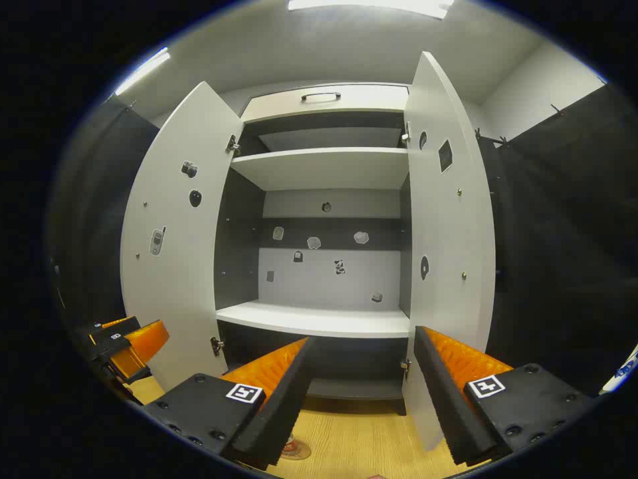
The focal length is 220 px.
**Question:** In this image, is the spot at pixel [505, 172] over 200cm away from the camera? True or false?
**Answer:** False

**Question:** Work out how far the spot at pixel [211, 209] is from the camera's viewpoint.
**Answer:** Approx. 48cm

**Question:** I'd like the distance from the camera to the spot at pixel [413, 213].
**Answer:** Approx. 40cm

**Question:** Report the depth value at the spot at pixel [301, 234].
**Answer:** Approx. 77cm

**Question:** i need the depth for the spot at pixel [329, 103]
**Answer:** Approx. 49cm

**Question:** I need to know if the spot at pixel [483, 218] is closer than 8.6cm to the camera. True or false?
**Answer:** False

